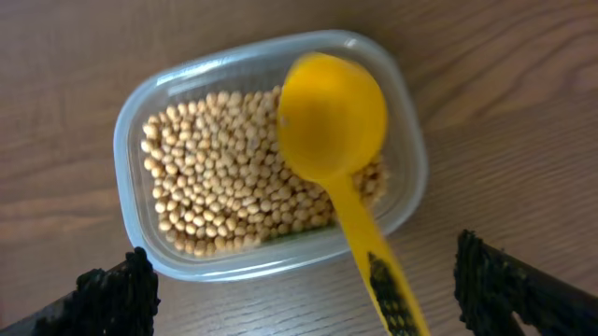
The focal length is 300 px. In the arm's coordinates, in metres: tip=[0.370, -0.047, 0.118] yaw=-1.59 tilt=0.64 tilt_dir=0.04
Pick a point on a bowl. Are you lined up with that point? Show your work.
Bowl: pixel (246, 69)
Spot straight below the gripper: (301, 259)
Gap right in the image: about -0.032 m
Gap up in the image: about 0.104 m
Image right, in the arm's axes = (cos(yaw), sin(yaw)) = (cos(-1.59), sin(-1.59)) = (-0.019, -1.000)
Image up, in the arm's axes = (-sin(yaw), cos(yaw)) = (1.000, -0.019)
Move = gap right * image right + gap up * image up = -0.032 * (-0.019, -1.000) + 0.104 * (1.000, -0.019) = (0.105, 0.030) m
Target = tip + move = (0.370, -0.047) + (0.105, 0.030) = (0.475, -0.017) m
Length of the move = sqrt(0.105^2 + 0.030^2) = 0.109 m
Lined up (within 0.02 m)? 0.109 >= 0.02, so no
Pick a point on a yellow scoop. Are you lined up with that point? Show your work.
Yellow scoop: pixel (333, 105)
Spot straight below the gripper: (301, 259)
Gap right in the image: about 0.016 m
Gap up in the image: about 0.080 m
Image right, in the arm's axes = (cos(yaw), sin(yaw)) = (cos(-1.59), sin(-1.59)) = (-0.019, -1.000)
Image up, in the arm's axes = (-sin(yaw), cos(yaw)) = (1.000, -0.019)
Move = gap right * image right + gap up * image up = 0.016 * (-0.019, -1.000) + 0.080 * (1.000, -0.019) = (0.080, -0.018) m
Target = tip + move = (0.370, -0.047) + (0.080, -0.018) = (0.450, -0.065) m
Length of the move = sqrt(0.080^2 + (-0.018)^2) = 0.082 m
Lined up (within 0.02 m)? 0.082 >= 0.02, so no
